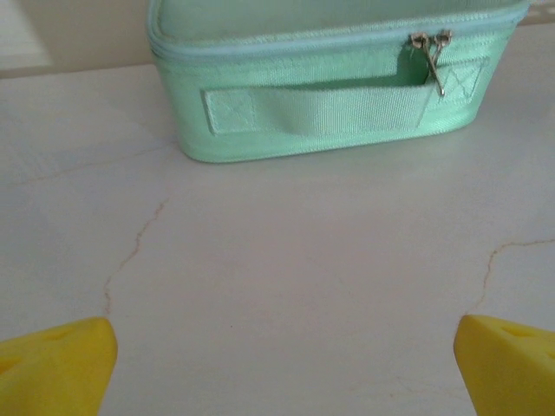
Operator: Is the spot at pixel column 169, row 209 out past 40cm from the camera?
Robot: No.
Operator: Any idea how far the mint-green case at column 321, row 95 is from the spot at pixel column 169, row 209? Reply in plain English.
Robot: In the real scene, the mint-green case at column 321, row 95 and the spot at pixel column 169, row 209 are separated by 12.5cm, point to point.
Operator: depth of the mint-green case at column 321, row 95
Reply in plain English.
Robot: From where the picture was taken, the mint-green case at column 321, row 95 is about 20.9cm away.
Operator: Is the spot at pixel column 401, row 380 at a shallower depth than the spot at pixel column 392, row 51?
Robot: Yes.
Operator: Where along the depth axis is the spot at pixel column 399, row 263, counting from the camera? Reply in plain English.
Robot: The camera is separated from the spot at pixel column 399, row 263 by 19.4cm.
